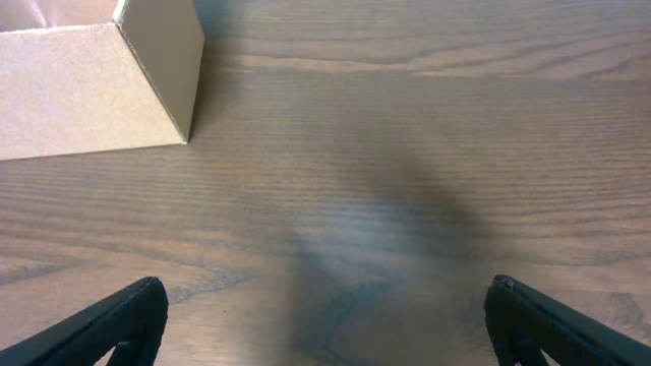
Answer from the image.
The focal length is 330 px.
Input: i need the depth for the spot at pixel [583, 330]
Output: 6.5 cm
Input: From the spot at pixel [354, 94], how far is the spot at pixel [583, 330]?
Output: 23.3 cm
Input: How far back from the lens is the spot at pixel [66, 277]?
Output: 19.6 cm
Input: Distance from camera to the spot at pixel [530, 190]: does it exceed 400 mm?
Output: No
